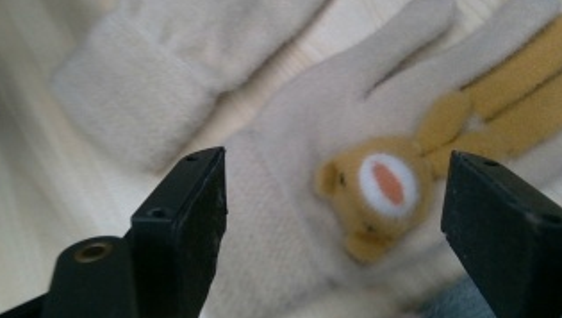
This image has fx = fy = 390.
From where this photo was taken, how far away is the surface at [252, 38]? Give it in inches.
Roughly 7.1 inches.

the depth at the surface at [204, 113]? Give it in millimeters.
Roughly 179 millimeters.

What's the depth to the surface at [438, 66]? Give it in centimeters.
Roughly 16.9 centimeters.

